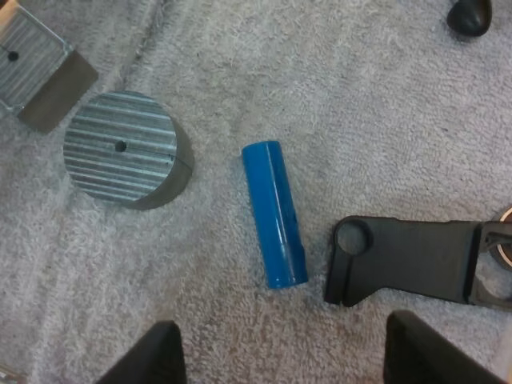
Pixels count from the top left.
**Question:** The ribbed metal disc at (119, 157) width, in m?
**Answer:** 0.056

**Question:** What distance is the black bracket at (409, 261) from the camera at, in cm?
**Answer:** 20.6

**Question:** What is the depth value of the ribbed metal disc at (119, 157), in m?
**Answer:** 0.205

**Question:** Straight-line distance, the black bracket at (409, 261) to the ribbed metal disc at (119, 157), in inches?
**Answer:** 5.1

